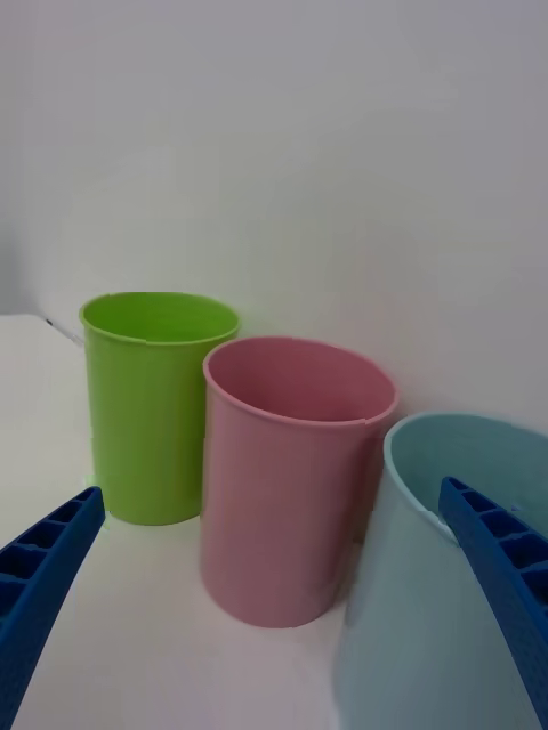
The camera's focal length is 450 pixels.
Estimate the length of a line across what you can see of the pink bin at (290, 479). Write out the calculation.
Real size ~ 26.9 cm
Opposite edges: (296, 627), (301, 338)
Size in pixels = sqrt((301 - 296)**2 + (627 - 338)**2) = 289 px
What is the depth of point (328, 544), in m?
0.370
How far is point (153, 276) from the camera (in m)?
0.666
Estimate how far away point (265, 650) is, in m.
0.381
